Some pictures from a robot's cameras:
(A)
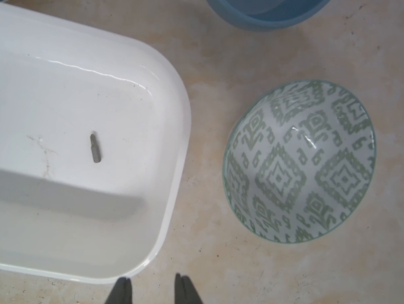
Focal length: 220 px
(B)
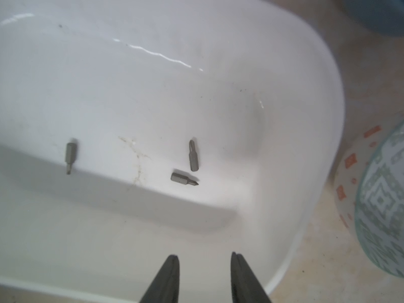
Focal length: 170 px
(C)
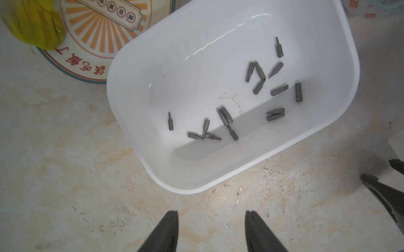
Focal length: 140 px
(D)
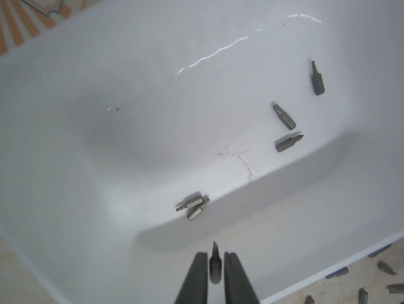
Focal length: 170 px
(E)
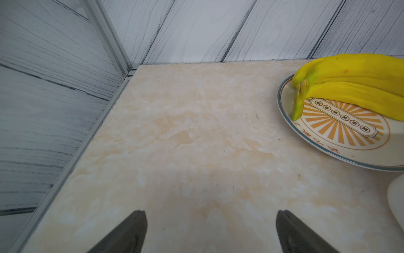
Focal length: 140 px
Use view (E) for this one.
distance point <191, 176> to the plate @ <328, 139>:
0.198 meters
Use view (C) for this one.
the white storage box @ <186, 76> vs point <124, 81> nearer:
point <124, 81>
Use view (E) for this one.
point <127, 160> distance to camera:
0.207 meters
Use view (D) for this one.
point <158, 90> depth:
0.131 meters
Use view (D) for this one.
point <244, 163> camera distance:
0.145 meters
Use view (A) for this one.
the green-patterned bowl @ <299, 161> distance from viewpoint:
0.239 meters
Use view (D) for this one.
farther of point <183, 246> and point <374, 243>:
point <183, 246>
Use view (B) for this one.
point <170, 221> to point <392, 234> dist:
0.198 meters
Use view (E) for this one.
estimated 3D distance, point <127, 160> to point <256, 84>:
0.269 meters
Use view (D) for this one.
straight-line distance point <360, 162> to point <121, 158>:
0.197 meters
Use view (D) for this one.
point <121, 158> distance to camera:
0.139 meters
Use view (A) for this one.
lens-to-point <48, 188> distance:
0.191 meters
